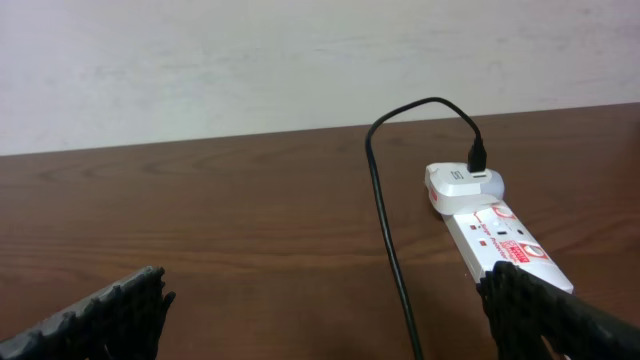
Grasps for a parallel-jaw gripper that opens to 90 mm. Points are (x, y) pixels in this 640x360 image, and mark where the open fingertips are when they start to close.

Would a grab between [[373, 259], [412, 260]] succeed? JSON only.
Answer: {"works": true}

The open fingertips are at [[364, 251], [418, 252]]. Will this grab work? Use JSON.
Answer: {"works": true}

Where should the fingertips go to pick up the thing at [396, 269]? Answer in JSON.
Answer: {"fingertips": [[377, 258], [407, 255]]}

